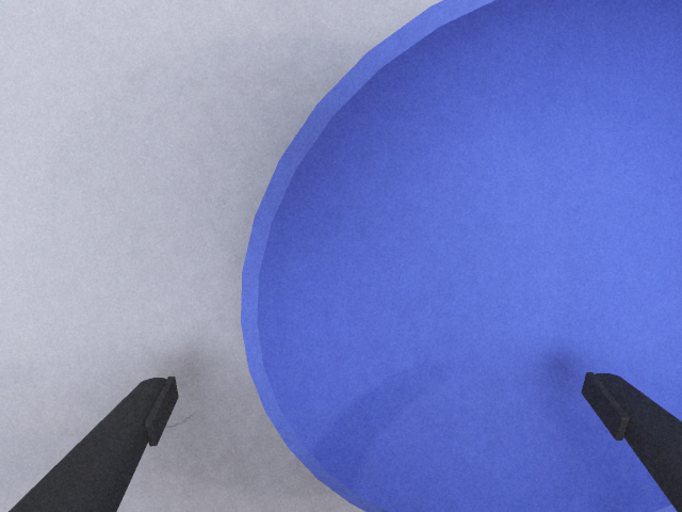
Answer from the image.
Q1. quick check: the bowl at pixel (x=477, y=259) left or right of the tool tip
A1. right

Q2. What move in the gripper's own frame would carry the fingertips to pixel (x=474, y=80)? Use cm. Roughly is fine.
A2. right by 2 cm, then up by 6 cm, then forward by 1 cm

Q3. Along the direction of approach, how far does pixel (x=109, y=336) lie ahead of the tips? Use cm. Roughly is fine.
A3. 2 cm

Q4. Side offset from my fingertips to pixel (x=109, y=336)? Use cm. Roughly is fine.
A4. left by 7 cm

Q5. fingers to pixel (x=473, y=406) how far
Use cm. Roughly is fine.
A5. 3 cm

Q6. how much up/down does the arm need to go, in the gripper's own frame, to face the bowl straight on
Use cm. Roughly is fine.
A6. up by 2 cm

